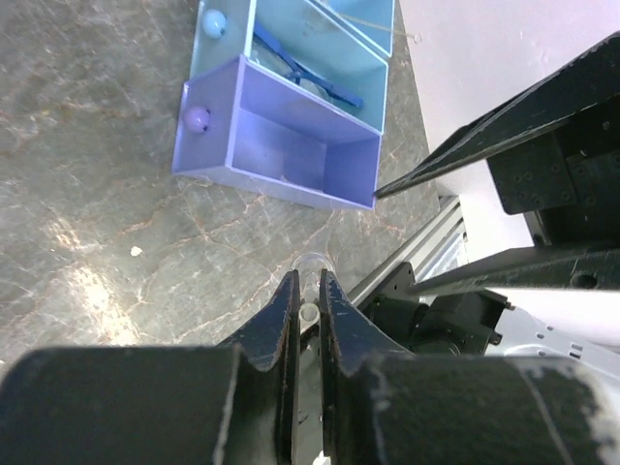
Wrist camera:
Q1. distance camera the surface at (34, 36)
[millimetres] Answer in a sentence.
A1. The estimated depth of the surface at (34, 36) from the camera is 225 millimetres.

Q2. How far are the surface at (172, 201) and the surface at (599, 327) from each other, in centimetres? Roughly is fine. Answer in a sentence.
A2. The surface at (172, 201) and the surface at (599, 327) sit about 68 centimetres from each other.

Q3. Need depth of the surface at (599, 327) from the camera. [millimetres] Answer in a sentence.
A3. The camera sees the surface at (599, 327) at a depth of 612 millimetres.

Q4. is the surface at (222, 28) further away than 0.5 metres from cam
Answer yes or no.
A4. no

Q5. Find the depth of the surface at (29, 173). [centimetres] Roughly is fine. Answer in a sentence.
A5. Measured from the camera, the surface at (29, 173) is 22 centimetres away.

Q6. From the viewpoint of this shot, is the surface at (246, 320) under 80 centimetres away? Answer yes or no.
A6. yes

